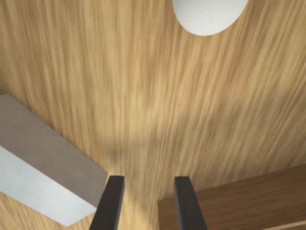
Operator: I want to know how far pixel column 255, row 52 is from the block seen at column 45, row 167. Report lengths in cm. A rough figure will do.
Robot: 25 cm
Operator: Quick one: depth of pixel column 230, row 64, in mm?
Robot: 164 mm
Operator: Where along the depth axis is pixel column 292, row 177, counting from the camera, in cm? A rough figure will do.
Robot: 22 cm
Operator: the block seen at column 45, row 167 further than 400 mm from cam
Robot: Nope
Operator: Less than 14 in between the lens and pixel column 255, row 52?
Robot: Yep
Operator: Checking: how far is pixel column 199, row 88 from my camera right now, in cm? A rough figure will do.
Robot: 17 cm
